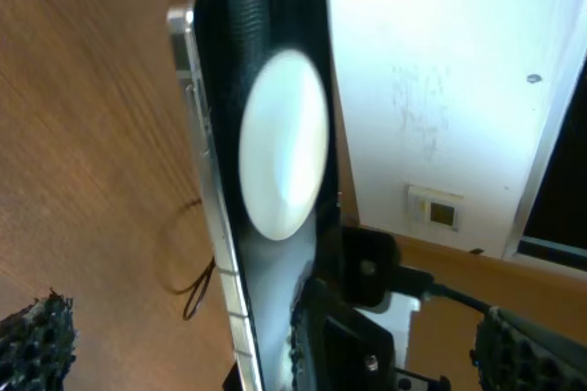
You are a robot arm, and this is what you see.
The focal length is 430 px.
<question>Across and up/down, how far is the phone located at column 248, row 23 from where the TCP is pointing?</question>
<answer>left by 0.8 cm; up by 5.9 cm</answer>
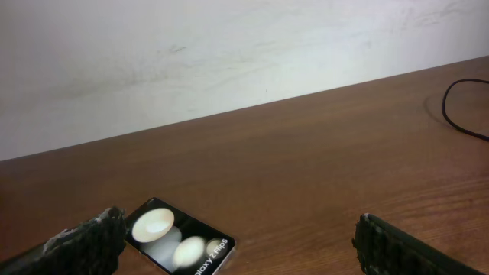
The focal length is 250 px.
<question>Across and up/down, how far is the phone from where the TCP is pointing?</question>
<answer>left by 6.6 cm; down by 17.0 cm</answer>
